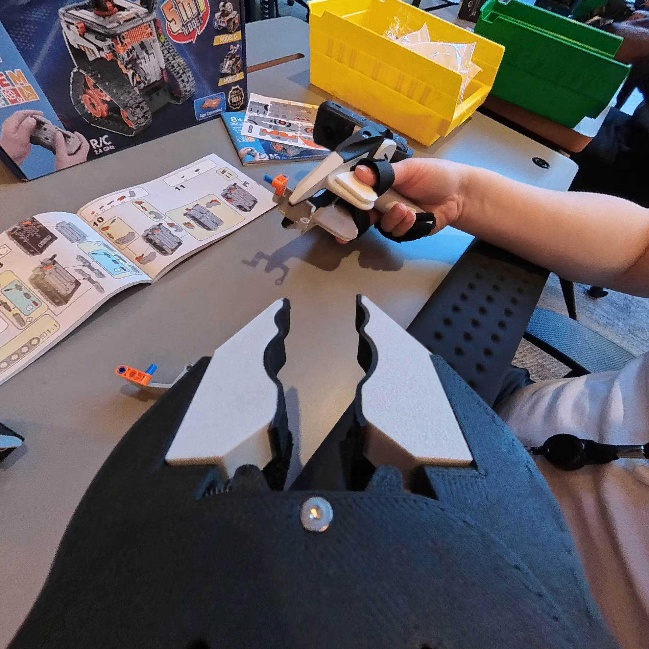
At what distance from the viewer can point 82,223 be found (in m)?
0.28

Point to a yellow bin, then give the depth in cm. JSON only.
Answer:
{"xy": [404, 70], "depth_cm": 41.6}

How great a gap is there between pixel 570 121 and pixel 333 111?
22.46 inches

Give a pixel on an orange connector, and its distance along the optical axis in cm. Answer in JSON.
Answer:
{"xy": [135, 374], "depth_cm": 20.0}

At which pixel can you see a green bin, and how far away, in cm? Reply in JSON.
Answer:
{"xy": [548, 59], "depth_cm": 50.3}

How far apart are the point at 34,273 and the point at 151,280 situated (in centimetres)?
9.0

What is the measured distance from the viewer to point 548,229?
0.30m

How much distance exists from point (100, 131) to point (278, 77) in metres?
0.35

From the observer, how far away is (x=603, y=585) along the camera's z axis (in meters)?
0.18

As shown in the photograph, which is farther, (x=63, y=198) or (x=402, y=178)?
(x=63, y=198)

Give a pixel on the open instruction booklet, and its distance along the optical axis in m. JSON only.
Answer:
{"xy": [123, 245], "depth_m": 0.274}

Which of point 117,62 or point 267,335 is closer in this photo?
point 267,335

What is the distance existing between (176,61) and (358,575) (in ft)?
1.61

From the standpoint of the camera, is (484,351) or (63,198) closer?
(484,351)

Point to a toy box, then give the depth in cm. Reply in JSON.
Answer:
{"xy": [105, 70], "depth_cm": 28.7}

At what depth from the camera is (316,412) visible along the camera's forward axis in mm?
233

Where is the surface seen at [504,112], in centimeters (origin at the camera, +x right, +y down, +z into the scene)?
(40.0, -47.3, 60.6)

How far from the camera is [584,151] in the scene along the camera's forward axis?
0.85 meters

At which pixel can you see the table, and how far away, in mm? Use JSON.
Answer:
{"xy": [217, 316], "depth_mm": 261}

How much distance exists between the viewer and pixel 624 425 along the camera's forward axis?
0.721ft

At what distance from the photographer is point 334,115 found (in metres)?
0.31

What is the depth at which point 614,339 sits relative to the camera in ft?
4.24

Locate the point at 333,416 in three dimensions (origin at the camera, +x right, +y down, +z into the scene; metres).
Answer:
(0.008, 0.079, 0.234)
